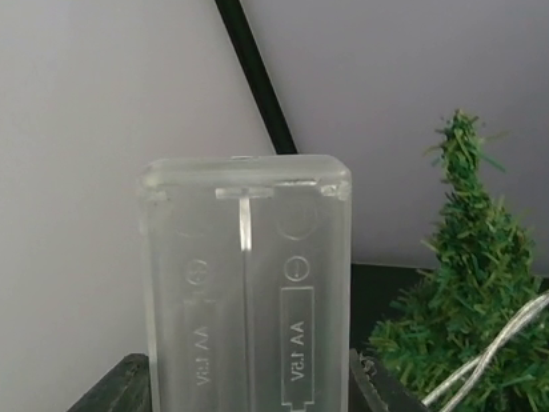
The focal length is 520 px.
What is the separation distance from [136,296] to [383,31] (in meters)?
0.540

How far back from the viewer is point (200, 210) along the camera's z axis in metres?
0.080

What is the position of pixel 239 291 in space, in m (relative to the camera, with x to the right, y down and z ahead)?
(-0.006, 0.013, 0.082)

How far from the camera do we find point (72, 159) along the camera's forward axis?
675 millimetres

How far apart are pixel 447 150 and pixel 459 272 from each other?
0.070 meters

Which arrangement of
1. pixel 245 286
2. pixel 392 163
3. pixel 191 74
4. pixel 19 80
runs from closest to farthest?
pixel 245 286, pixel 19 80, pixel 191 74, pixel 392 163

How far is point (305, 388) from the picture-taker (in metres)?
0.085

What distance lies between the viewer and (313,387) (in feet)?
0.279

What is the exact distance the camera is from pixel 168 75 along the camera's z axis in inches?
31.53

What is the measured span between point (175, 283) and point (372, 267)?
954 mm

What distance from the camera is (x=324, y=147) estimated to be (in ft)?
3.219

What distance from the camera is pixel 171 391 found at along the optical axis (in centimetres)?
8.4

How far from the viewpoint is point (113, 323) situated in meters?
0.728

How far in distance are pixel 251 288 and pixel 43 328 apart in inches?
25.53

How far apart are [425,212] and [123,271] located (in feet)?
1.750

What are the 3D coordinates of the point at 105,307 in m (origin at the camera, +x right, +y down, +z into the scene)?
(-0.234, 0.141, 0.718)

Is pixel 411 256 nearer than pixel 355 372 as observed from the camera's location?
No

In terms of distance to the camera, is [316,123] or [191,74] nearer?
[191,74]

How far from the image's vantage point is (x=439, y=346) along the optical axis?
0.321 metres

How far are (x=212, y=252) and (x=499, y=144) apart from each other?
80.9 centimetres

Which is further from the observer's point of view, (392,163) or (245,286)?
(392,163)

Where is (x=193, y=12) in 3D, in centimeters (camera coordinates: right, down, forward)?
(-13.1, -31.2, 83.9)

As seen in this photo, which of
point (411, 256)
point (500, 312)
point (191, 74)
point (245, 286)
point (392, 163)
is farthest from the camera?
point (411, 256)
